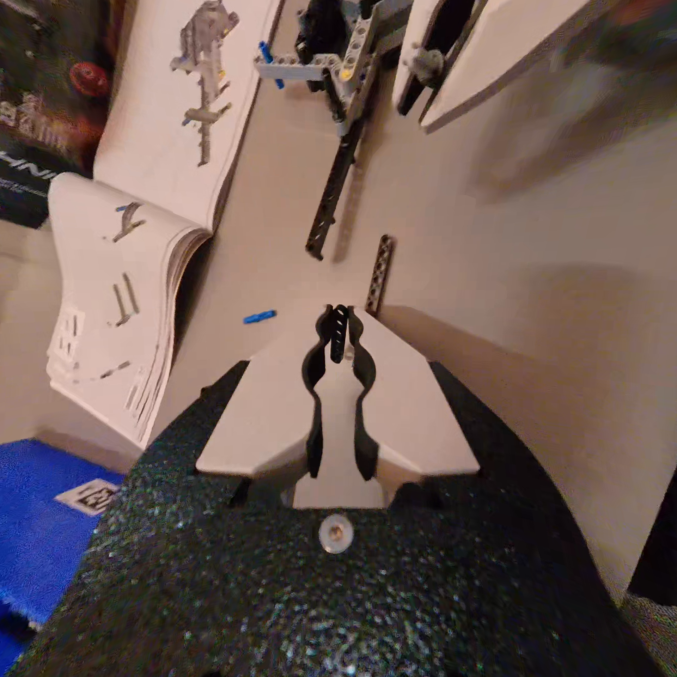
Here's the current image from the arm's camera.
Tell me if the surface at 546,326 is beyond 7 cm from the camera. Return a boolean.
True

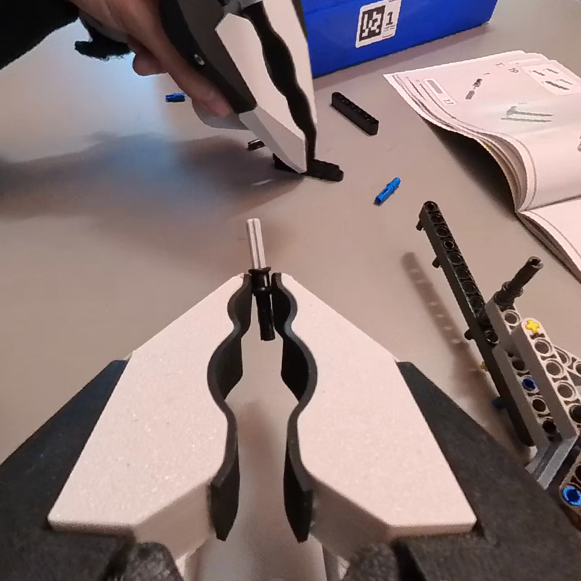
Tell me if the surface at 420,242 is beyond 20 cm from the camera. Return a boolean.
True

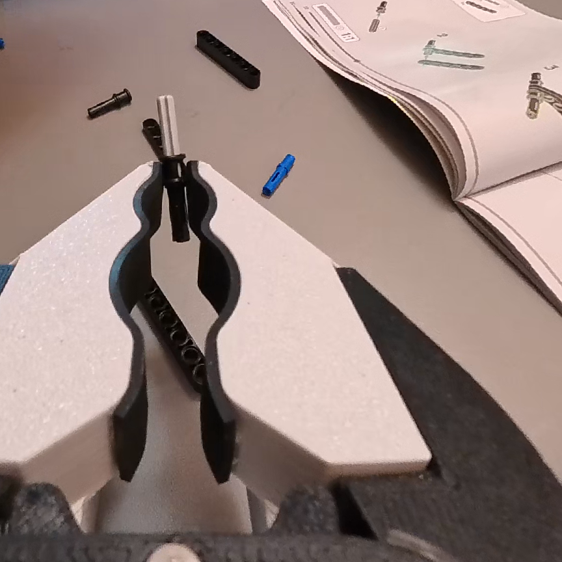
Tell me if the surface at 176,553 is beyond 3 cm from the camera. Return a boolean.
True

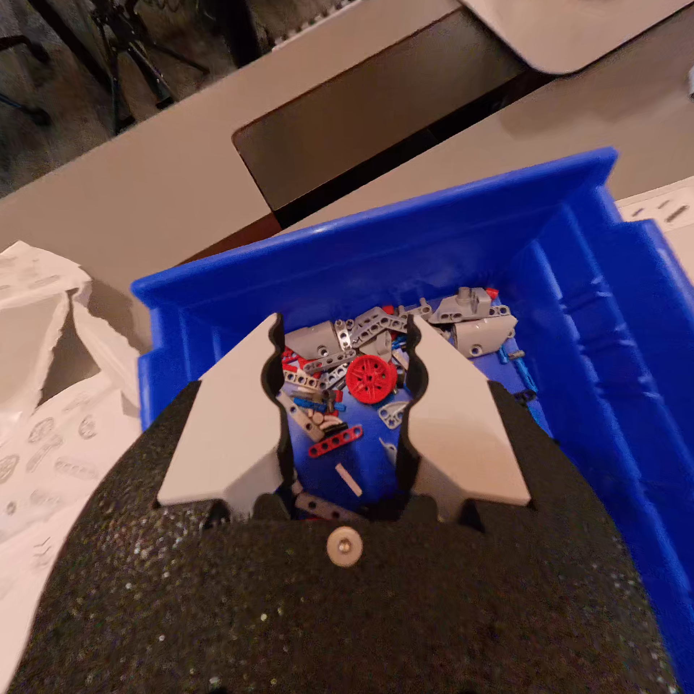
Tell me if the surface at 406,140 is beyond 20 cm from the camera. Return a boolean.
True

